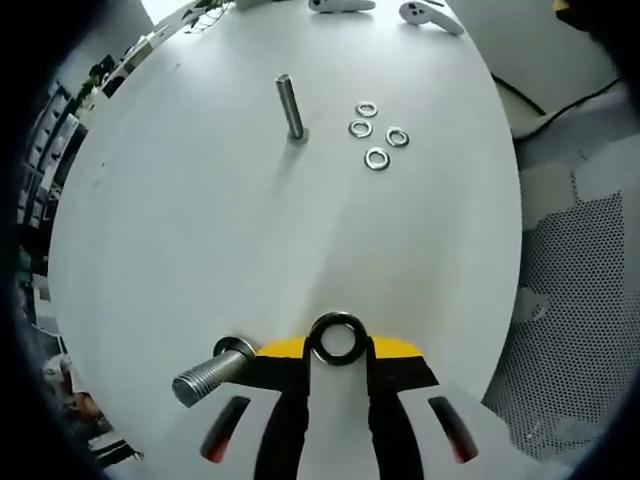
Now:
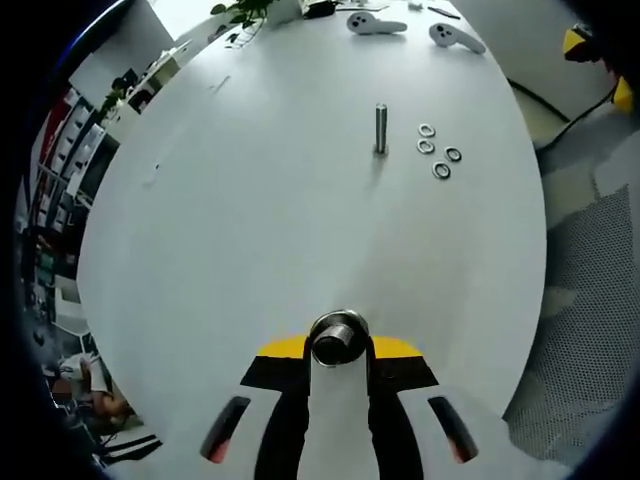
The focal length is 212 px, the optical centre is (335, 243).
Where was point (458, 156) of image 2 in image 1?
[405, 140]
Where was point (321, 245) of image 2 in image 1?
[219, 255]
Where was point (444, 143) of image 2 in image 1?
[387, 124]
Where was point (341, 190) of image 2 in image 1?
[246, 187]
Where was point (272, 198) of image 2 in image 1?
[181, 199]
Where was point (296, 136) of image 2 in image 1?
[216, 125]
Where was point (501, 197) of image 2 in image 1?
[462, 194]
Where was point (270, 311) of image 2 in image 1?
[177, 325]
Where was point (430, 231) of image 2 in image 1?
[351, 240]
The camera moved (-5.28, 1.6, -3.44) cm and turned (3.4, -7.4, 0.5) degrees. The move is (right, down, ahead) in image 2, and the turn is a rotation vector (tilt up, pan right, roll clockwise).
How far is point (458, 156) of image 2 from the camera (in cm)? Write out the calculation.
Same point in image 1: (405, 140)
Lens distortion: too large to triangulate
Estimated depth ≈ 18.0 cm
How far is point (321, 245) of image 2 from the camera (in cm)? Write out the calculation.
Same point in image 1: (219, 255)
Lens distortion: too large to triangulate
Estimated depth ≈ 17.8 cm
